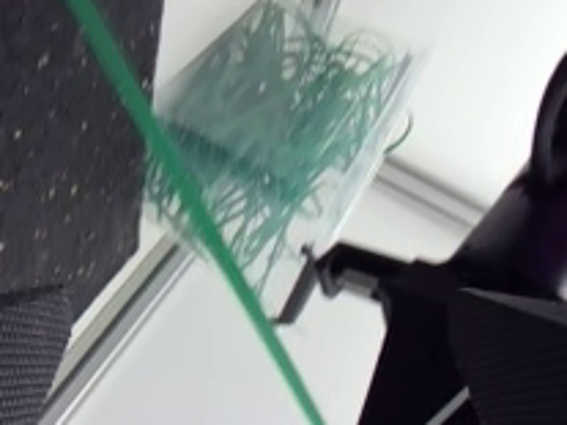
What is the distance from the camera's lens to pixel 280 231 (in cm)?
48.1

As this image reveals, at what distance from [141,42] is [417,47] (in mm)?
304

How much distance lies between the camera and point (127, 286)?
667 mm

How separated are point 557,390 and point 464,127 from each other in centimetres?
77.2

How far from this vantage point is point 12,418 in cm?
9.4

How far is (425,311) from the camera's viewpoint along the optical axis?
0.22 meters

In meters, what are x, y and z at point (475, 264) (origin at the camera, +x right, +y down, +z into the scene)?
(0.071, 0.020, 0.225)

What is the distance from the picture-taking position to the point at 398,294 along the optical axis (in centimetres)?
22.7

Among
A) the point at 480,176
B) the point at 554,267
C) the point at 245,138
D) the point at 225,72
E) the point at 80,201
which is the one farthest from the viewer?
the point at 480,176

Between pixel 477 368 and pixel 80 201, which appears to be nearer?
pixel 477 368

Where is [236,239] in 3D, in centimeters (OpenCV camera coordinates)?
(-3.9, 2.3, 52.5)

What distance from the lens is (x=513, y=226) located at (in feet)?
0.76

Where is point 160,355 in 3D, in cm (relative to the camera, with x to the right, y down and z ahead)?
(-13.6, 16.1, 67.5)

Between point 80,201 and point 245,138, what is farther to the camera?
point 245,138

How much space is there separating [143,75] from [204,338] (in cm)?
37.6

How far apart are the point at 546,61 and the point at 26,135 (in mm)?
608

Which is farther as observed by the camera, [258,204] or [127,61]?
[258,204]

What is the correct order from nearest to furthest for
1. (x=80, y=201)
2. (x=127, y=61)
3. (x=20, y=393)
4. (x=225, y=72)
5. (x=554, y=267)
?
(x=20, y=393) → (x=554, y=267) → (x=127, y=61) → (x=80, y=201) → (x=225, y=72)

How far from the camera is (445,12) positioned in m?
0.71

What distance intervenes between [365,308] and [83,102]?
1.676 ft

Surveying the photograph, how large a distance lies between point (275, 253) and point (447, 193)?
436 millimetres

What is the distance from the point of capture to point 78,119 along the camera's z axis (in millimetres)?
359

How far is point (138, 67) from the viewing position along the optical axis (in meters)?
0.40
